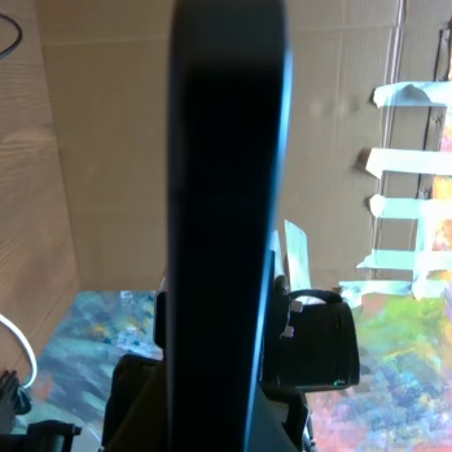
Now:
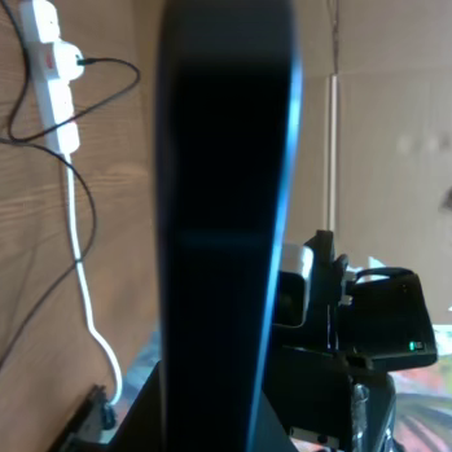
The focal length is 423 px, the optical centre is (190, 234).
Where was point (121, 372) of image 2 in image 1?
[34, 352]
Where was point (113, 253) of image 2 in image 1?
[18, 228]
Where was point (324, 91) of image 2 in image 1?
hidden
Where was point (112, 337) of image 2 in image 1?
[21, 318]
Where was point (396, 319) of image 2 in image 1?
moved
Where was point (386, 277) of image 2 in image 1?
moved
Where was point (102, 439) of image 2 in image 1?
[16, 428]
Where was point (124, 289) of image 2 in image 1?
[34, 265]
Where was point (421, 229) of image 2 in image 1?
[332, 192]
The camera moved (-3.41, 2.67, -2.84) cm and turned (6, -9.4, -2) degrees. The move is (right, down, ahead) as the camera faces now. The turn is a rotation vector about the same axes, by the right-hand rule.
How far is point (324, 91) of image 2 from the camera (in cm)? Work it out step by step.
Match in image 1: hidden, so can't triangulate
Depth by eye ≈ 92.1 cm
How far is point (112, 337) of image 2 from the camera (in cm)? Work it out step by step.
Match in image 1: (21, 318)
Lens distortion: small
With the camera's turn undone = (21, 318) rotated by (-6, 9.4, 2) degrees = (91, 355)
Disparity in x = 91 - 112 = -21 px
Pixels from centre = 91 - 190 = -99 px
Depth = (focal length · move right - pixels from centre · move ahead) / disparity = (423 · (-3.41) - (-99) · (-2.84)) / (-21) = (-1442.43 - 281.16) / (-21) = -1723.59 / (-21) = 82.1 cm
